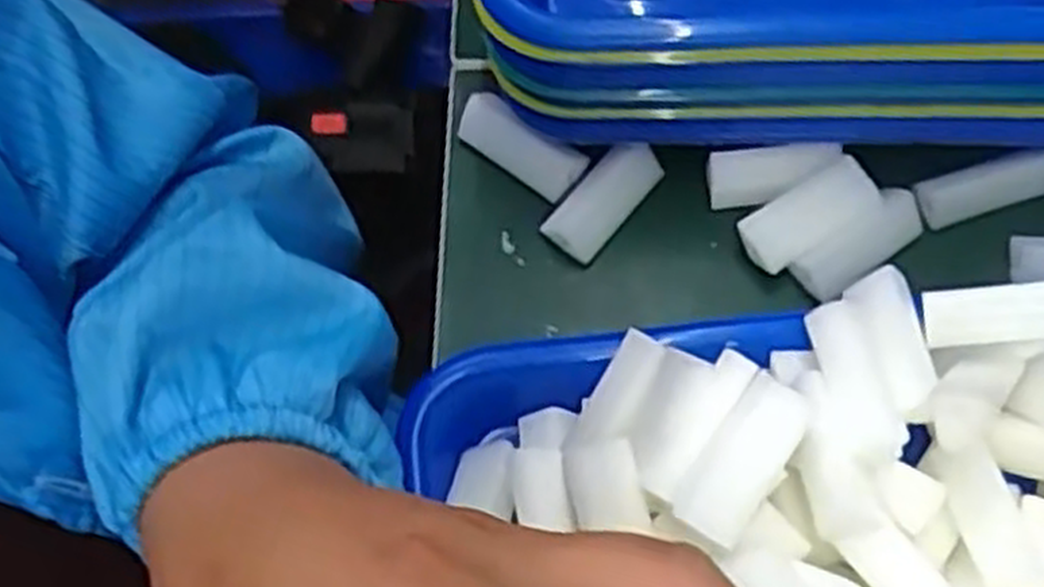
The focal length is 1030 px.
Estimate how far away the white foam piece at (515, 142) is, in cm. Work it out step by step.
Edges: (463, 107), (574, 184)
Real size ≈ 4.8 cm
Apparent size = √((574 − 463)² + (184 − 107)²) = 135 px
Distance from the camera = focal length × real size ÷ apparent size = 1030 × 4.8 ÷ 135 = 36.6 cm
